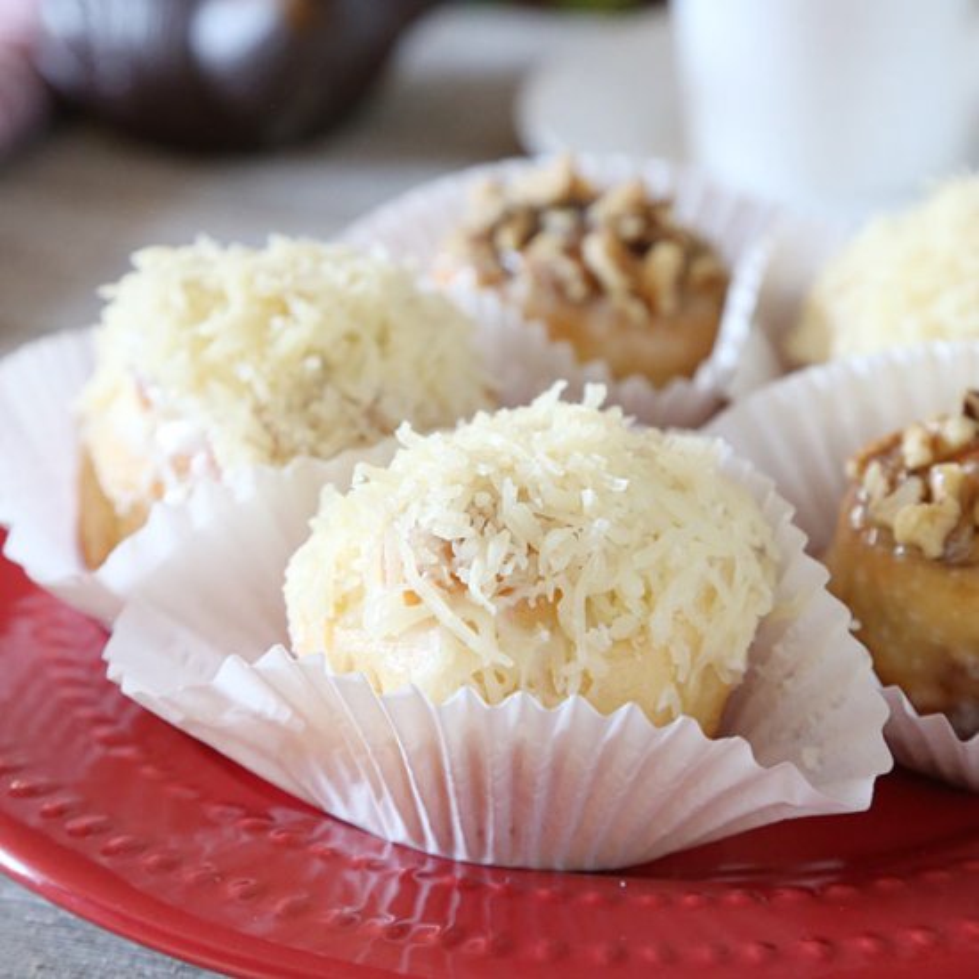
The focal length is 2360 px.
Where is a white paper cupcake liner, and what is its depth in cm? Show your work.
Location: (501, 746)
Endpoints: (105, 655), (885, 768)
Apparent size = sqrt((885 - 105)**2 + (768 - 655)**2) = 788 px
Actual size ~ 10.4 cm
Distance from the camera = focal length * actual size / apparent size = 2360 * 10.4 / 788 = 31.1 cm
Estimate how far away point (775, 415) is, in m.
0.374
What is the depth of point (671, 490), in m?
0.315
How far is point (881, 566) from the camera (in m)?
0.331
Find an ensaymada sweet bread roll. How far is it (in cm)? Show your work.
Location: (542, 565)
Endpoints: (289, 565), (773, 568)
Apparent size = sqrt((773 - 289)**2 + (568 - 565)**2) = 484 px
Actual size ~ 6.3 cm
Distance from the camera = focal length * actual size / apparent size = 2360 * 6.3 / 484 = 30.7 cm
